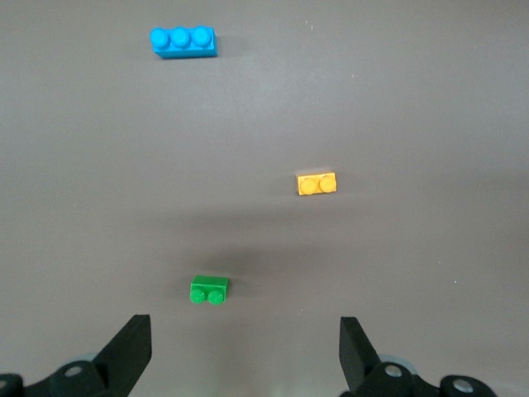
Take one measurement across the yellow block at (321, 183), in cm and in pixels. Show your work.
Physical span ≈ 6.3 cm
Opposite edges: (298, 185), (336, 182)
Apparent span = √((336 − 298)² + (185 − 182)²) = 38 px
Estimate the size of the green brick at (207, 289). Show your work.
Physical span ≈ 6.7 cm
Opposite edges: (190, 288), (228, 291)
Apparent span = √((228 − 190)² + (291 − 288)²) = 38 px
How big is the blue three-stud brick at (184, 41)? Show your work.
Physical span ≈ 9.5 cm
Opposite edges: (151, 43), (215, 41)
Apparent span = √((215 − 151)² + (43 − 41)²) = 64 px
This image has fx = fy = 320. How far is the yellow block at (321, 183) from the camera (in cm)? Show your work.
Depth = focal length × physical span ÷ apparent span = 320 × 6.3 ÷ 38 = 53.1 cm
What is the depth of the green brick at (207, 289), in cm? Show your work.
Depth = focal length × physical span ÷ apparent span = 320 × 6.7 ÷ 38 = 56.4 cm
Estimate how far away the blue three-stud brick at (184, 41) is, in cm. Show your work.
Depth = focal length × physical span ÷ apparent span = 320 × 9.5 ÷ 64 = 47.5 cm
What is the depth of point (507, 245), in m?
0.600
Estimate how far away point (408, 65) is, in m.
0.534
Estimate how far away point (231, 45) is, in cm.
52.3
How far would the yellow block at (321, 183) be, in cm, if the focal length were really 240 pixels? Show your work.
Depth = focal length × physical span ÷ apparent span = 240 × 6.3 ÷ 38 = 39.8 cm
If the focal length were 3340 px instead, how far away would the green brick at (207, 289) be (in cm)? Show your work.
Depth = focal length × physical span ÷ apparent span = 3340 × 6.7 ÷ 38 = 588.9 cm
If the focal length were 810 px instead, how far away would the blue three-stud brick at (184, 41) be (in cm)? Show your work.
Depth = focal length × physical span ÷ apparent span = 810 × 9.5 ÷ 64 = 120.2 cm
